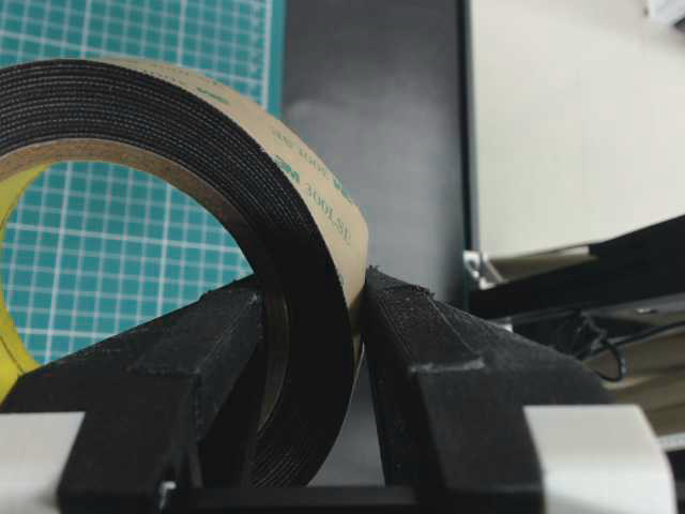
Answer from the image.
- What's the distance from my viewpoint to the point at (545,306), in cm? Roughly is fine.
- about 32 cm
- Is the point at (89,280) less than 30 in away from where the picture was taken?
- yes
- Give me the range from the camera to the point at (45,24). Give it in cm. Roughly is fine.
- about 35 cm
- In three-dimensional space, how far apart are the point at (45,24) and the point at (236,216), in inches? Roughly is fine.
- about 11 in
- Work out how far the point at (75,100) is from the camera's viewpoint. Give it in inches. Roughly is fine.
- about 5 in
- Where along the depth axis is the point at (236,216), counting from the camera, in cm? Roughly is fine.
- about 14 cm
